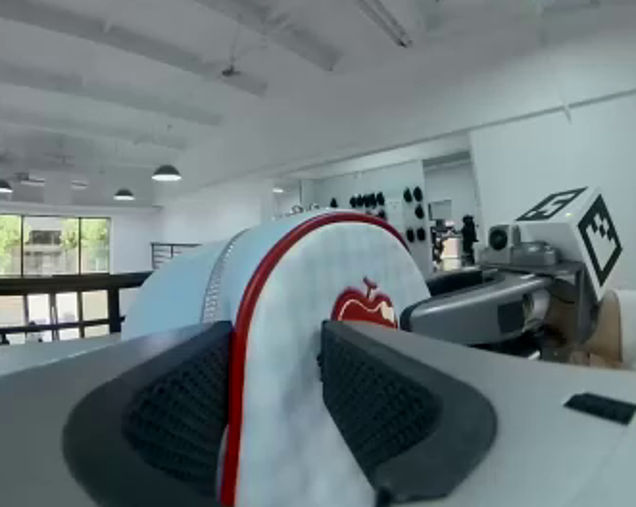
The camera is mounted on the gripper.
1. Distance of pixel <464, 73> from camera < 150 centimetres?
No.
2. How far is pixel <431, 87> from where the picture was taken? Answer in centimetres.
301 centimetres.
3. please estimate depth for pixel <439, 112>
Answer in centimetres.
304 centimetres.
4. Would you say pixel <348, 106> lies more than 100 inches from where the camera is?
Yes.
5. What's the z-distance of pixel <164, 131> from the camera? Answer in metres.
4.50 metres.
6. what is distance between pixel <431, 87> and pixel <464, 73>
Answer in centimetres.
42 centimetres.
